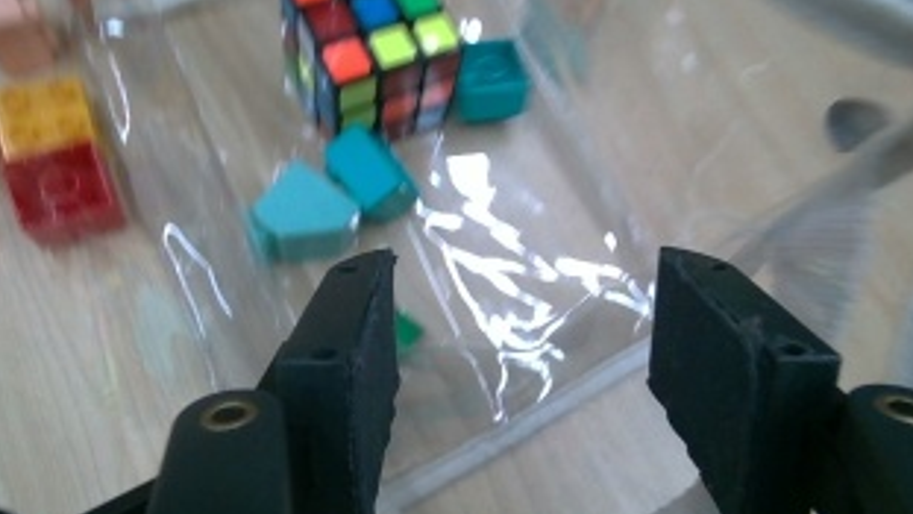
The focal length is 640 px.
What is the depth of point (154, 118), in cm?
27.3
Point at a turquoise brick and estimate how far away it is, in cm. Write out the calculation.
Pixel: (491, 83)
Endpoints: (493, 42), (493, 121)
Apparent size = 121 - 42 = 79 px
Actual size: about 3.6 cm
Distance = focal length * actual size / apparent size = 640 * 3.6 / 79 = 29.2 cm
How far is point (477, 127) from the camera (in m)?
0.306
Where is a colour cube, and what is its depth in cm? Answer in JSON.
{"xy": [371, 36], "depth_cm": 24.2}
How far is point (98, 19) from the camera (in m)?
0.278
